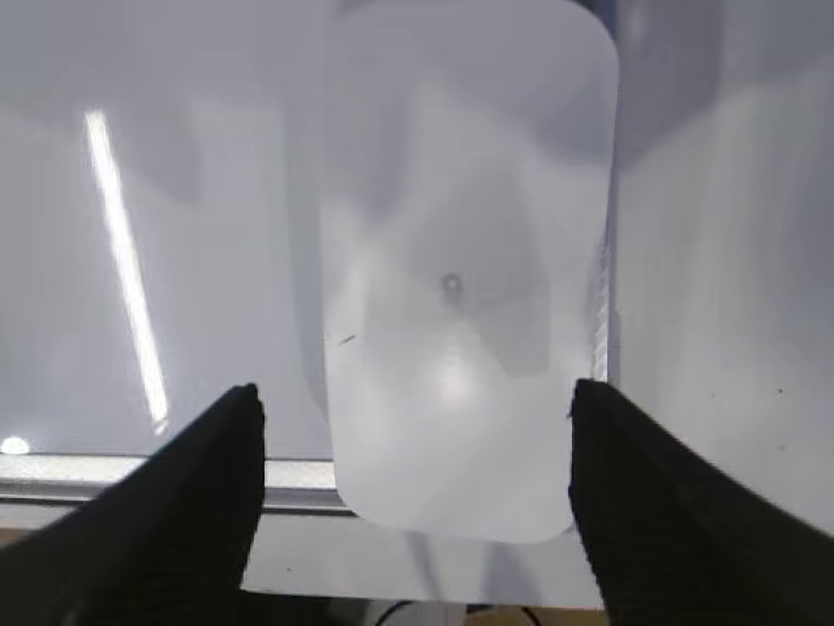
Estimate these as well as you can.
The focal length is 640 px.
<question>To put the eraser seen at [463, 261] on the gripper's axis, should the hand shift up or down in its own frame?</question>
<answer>up</answer>
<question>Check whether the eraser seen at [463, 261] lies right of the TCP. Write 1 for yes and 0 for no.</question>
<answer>1</answer>
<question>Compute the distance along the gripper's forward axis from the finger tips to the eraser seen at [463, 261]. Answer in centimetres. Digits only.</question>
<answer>3</answer>
